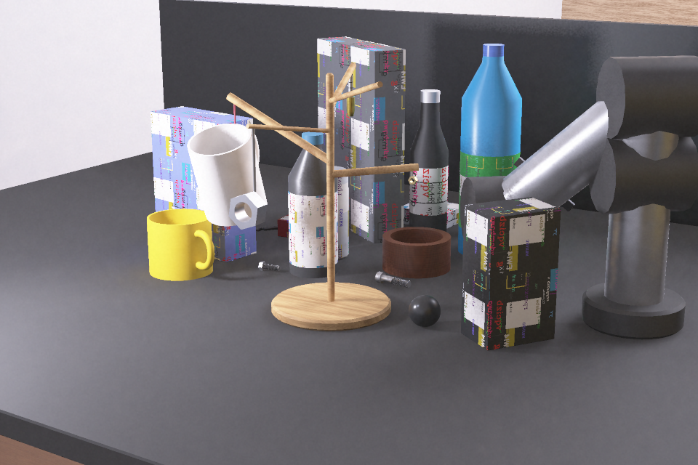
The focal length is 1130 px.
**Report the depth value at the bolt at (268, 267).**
Its depth is about 5.3 feet.

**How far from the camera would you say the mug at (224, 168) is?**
Depth: 4.6 feet.

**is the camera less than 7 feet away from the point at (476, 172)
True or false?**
true

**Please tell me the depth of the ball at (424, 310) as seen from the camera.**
That's 4.5 feet.

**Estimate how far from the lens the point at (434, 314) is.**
That's 4.5 feet.

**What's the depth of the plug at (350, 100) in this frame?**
I'd say 4.9 feet.

